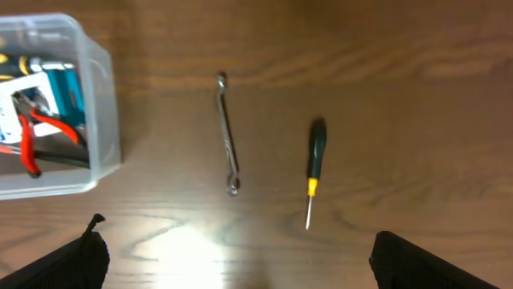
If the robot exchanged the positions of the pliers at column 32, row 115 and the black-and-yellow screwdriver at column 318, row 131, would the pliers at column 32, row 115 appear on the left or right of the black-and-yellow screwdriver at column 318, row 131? Right
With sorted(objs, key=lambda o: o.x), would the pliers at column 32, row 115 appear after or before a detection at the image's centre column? Before
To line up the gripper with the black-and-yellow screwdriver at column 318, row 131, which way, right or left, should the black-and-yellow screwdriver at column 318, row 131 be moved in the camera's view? Left
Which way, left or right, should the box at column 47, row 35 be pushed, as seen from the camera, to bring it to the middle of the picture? Right
